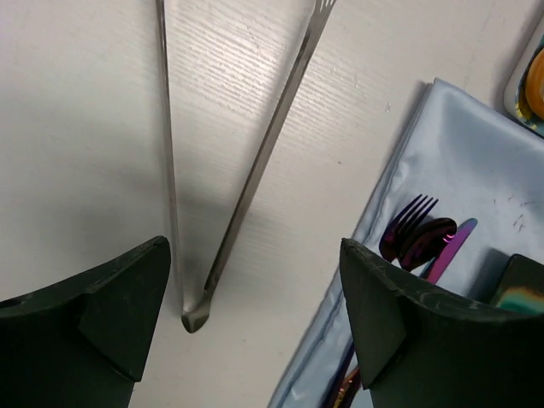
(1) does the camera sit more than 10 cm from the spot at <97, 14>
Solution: Yep.
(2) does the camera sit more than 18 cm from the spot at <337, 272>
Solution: Yep.
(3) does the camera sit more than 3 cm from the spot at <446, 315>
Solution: Yep.
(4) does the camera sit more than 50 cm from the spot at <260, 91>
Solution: Nope.
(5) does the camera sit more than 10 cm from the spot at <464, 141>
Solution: Yep.
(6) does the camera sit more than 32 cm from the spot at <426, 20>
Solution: Nope.
